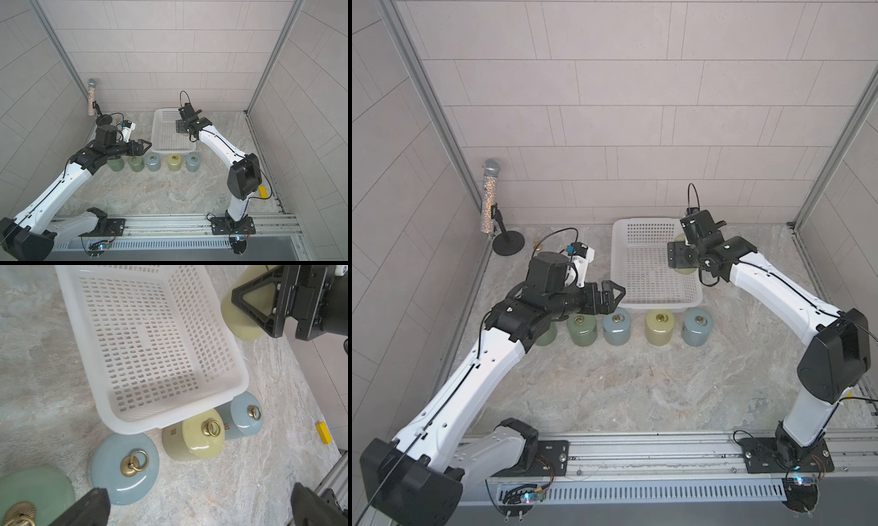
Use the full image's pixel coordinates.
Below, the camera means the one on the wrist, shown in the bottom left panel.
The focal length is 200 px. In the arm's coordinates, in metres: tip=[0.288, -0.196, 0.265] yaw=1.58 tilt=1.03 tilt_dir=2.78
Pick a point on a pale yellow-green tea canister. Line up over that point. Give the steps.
Pale yellow-green tea canister: pixel (239, 326)
Going straight down, the gripper lands at: (124, 488)
Error right in the image ~ 0.108 m
Error up in the image ~ 0.193 m
Image right, in the arm's axes = (cos(yaw), sin(yaw)) = (cos(1.58), sin(1.58)) = (-0.009, 1.000)
Image up, in the arm's axes = (-sin(yaw), cos(yaw)) = (-1.000, -0.009)
Move = error right * image right + error up * image up = 0.108 * (-0.009, 1.000) + 0.193 * (-1.000, -0.009) = (-0.194, 0.106) m
Goal = tip + move = (0.288, -0.196) + (-0.194, 0.106) = (0.094, -0.090) m
Distance to move = sqrt((-0.194)**2 + 0.106**2) = 0.221 m
Lined up before the move (within 0.02 m)? 0.221 >= 0.02, so no
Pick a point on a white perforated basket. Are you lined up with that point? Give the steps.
White perforated basket: pixel (140, 333)
Going straight down, the gripper lands at: (124, 488)
Error right in the image ~ 0.006 m
Error up in the image ~ 0.256 m
Image right, in the arm's axes = (cos(yaw), sin(yaw)) = (cos(1.58), sin(1.58)) = (-0.009, 1.000)
Image up, in the arm's axes = (-sin(yaw), cos(yaw)) = (-1.000, -0.009)
Move = error right * image right + error up * image up = 0.006 * (-0.009, 1.000) + 0.256 * (-1.000, -0.009) = (-0.256, 0.004) m
Goal = tip + move = (0.288, -0.196) + (-0.256, 0.004) = (0.032, -0.192) m
Distance to move = sqrt((-0.256)**2 + 0.004**2) = 0.256 m
Lined up (within 0.02 m)? 0.256 >= 0.02, so no
